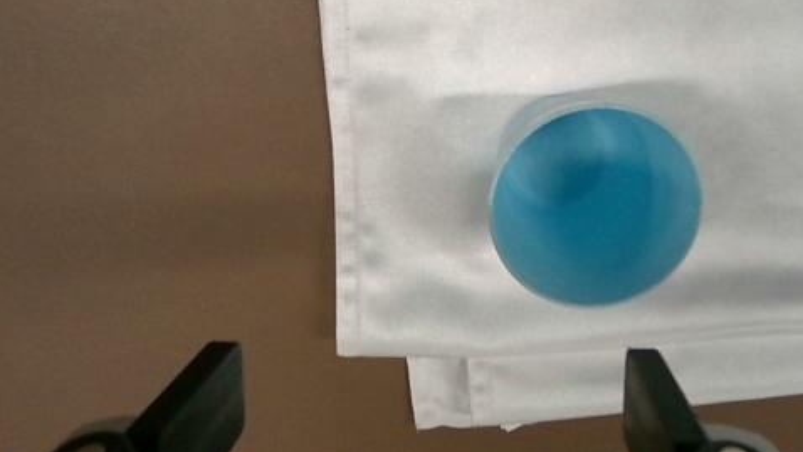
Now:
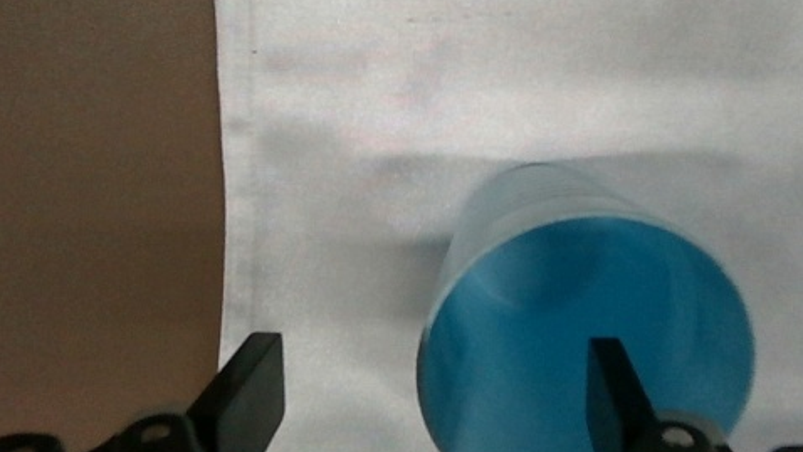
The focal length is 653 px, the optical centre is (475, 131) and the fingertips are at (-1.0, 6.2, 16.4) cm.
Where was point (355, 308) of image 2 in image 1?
[431, 208]
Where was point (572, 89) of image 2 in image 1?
[575, 40]
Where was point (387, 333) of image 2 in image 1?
[455, 226]
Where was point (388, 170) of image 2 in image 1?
[448, 107]
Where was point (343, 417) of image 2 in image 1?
[427, 288]
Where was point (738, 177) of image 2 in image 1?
[701, 96]
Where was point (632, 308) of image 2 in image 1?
[625, 196]
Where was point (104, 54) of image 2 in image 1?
[240, 38]
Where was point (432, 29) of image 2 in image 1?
[473, 3]
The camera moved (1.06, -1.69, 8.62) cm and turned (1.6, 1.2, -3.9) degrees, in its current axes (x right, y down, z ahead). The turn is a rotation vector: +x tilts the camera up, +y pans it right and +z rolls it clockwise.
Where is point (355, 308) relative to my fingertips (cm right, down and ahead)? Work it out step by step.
Same point in image 1: (431, 208)
Lens distortion: small
Without the rotation = (431, 208) rotated by (-1.6, -1.2, 3.9) degrees = (411, 223)
Shift in y = 223 - 308 = -85 px
Pixels from centre = 223 - 131 = 92 px
Depth = (focal length * move down - pixels from centre * move ahead) / shift = (653 * (-1.69) - 92 * 8.62) / (-85) = (-1103.57 - 793.04) / (-85) = -1896.61 / (-85) = 22.3 cm
Right of the camera = (x - centre x) * depth / focal length = (355 - 475) * 22.3 / 653 = -4.1 cm
Down from the camera = (y - centre y) * depth / focal length = (308 - 131) * 22.3 / 653 = 6.0 cm
Offset = (right, down, depth) - fingertips = (-4.1, 6.0, 22.3) - (-1.0, 6.2, 16.4) = (-3.1, -0.2, 5.9) cm
Is that point where the fingertips would close? no
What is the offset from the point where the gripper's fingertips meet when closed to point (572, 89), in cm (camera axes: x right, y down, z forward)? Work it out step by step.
Same point in image 1: (575, 40)
Lens distortion: small
Without the rotation = (575, 40) rotated by (-1.6, -1.2, 3.9) degrees = (566, 65)
Shift in y = 65 - 89 = -24 px
Pixels from centre = 65 - 131 = -66 px
Depth = (focal length * move down - pixels from centre * move ahead) / shift = (653 * (-1.69) - (-66) * 8.62) / (-24) = (-1103.57 - (-568.92)) / (-24) = -534.65 / (-24) = 22.3 cm
Right of the camera = (x - centre x) * depth / focal length = (572 - 475) * 22.3 / 653 = 3.3 cm
Down from the camera = (y - centre y) * depth / focal length = (89 - 131) * 22.3 / 653 = -1.4 cm
Offset = (right, down, depth) - fingertips = (3.3, -1.4, 22.3) - (-1.0, 6.2, 16.4) = (4.3, -7.6, 5.9) cm
Is that point where the fingertips would close? no
